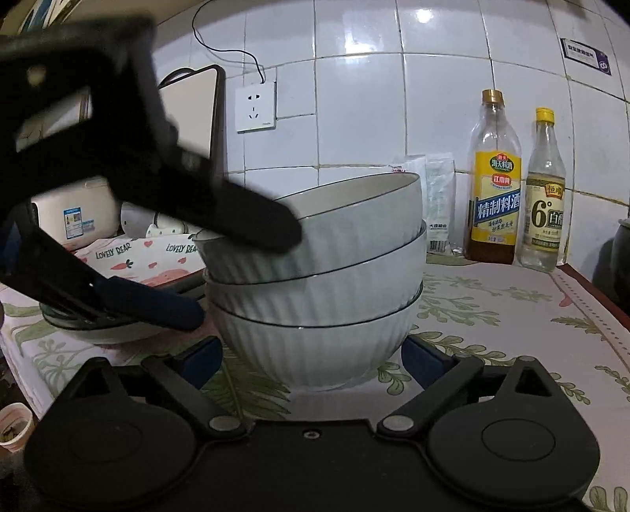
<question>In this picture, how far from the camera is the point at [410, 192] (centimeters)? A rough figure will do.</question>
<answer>9</answer>
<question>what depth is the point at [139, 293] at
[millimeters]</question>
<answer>114</answer>
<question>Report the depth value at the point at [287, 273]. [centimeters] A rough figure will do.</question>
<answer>10</answer>
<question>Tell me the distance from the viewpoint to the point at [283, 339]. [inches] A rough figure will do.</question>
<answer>4</answer>
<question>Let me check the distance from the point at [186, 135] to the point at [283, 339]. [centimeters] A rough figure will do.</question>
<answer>56</answer>
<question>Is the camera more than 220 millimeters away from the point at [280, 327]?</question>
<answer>no</answer>
